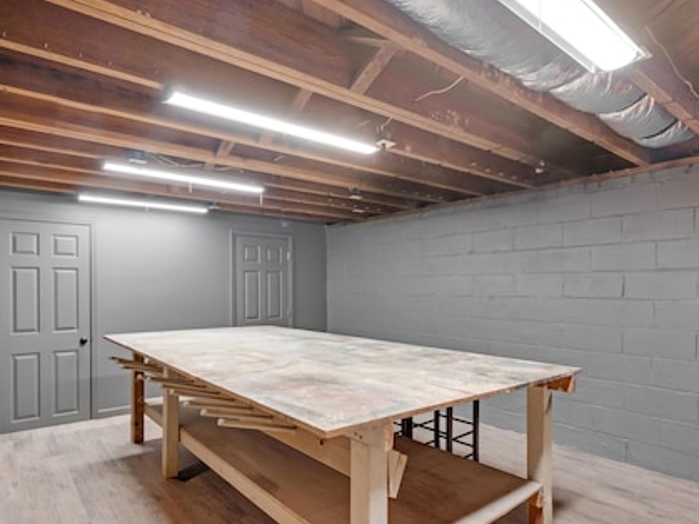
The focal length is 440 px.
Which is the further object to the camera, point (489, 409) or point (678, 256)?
point (489, 409)

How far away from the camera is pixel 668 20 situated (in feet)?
6.40

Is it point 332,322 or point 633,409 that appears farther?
point 332,322

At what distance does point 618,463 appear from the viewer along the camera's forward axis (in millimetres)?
3477

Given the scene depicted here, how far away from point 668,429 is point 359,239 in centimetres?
360

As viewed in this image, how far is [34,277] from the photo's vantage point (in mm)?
3829

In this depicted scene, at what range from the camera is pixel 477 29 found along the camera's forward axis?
1532mm

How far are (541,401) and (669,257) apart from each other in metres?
1.87

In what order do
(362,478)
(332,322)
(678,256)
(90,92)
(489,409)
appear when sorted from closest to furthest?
(362,478), (90,92), (678,256), (489,409), (332,322)

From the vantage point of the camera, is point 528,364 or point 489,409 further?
point 489,409

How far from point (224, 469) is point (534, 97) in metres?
2.32

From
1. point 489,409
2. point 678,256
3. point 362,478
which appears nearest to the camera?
point 362,478

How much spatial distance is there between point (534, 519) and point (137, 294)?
4.02m

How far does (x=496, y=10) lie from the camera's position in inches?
61.6

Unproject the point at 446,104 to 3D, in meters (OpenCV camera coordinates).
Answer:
(0.49, -0.82, 2.48)

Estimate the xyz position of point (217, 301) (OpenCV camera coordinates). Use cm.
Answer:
(-161, 48, 510)

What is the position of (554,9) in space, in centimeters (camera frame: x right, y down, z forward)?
(56, -70, 136)

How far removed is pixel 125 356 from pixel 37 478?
166cm

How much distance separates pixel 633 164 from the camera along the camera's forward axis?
353 centimetres

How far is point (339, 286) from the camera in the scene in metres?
6.08

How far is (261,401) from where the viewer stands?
1552 millimetres

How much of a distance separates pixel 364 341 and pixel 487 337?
160 cm

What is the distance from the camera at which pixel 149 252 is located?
459cm
